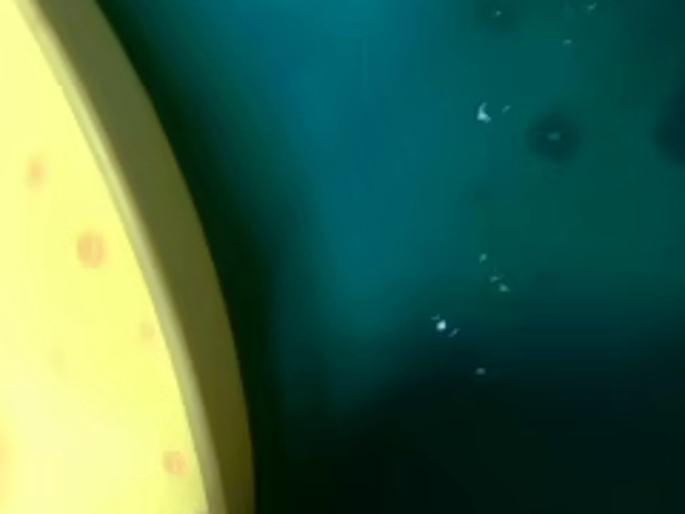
The distance from the camera to the spot at pixel (218,98) is 0.094 m.
The camera sees the spot at pixel (403,278) at a depth of 0.091 m.
Relative to the camera, the spot at pixel (335,195) sits at a depth of 0.092 m.
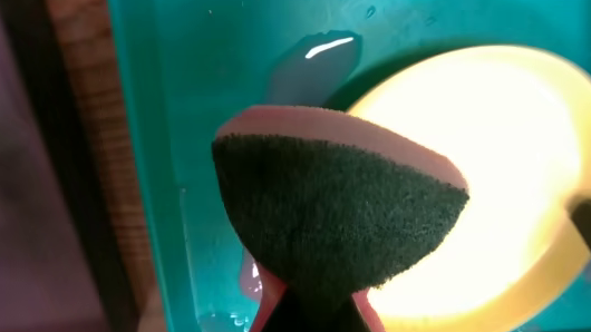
The distance from the camera to the spot at pixel (273,139) is 0.074 m.
The camera sees the spot at pixel (556,179) at a depth of 0.206 m.
Relative to the camera, the spot at pixel (454,5) sits at a depth of 0.170 m.
